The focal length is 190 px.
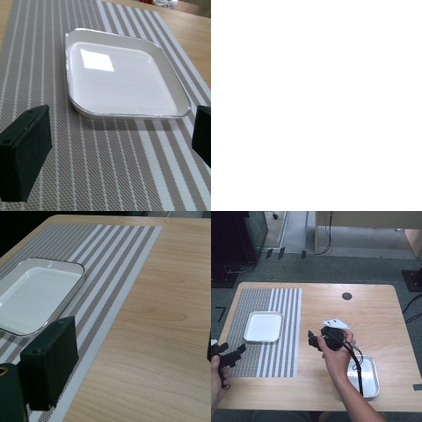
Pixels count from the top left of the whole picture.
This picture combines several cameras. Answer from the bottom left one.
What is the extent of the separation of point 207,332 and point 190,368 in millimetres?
49

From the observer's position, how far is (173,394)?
18.4cm

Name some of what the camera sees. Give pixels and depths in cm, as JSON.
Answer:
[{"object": "tray", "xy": [29, 294], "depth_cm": 34.6}]

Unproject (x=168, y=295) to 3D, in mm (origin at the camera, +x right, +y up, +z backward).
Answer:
(89, 30, -262)

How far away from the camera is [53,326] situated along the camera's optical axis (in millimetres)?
87

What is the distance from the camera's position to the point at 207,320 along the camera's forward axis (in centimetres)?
22.1

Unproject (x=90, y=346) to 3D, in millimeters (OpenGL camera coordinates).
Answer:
(-17, -38, -245)

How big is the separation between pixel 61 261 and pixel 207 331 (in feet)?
0.874

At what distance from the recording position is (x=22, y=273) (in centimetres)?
38.8

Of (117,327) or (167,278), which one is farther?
(167,278)

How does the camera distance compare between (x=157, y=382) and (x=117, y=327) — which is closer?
(x=157, y=382)

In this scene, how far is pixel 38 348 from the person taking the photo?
0.229ft

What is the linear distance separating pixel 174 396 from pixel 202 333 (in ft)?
0.264

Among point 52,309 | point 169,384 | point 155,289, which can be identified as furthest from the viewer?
point 52,309

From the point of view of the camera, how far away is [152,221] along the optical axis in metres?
0.395

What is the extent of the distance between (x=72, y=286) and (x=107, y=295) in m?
0.070

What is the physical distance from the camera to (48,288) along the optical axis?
0.341 m

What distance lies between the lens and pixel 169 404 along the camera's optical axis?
0.588 feet
